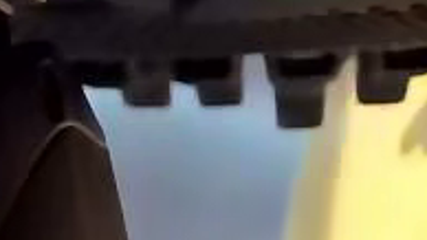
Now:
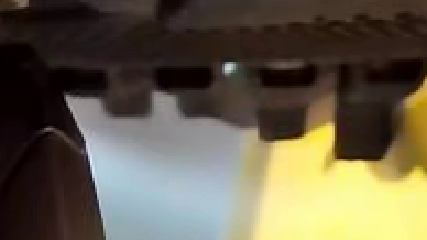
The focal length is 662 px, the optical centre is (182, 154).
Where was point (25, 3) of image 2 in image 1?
on the gripper
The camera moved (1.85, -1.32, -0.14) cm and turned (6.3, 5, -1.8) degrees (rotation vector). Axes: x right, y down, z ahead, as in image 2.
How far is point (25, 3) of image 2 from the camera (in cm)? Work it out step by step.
Match in image 1: it moves with the camera, so can't triangulate
Depth ≈ 6.8 cm
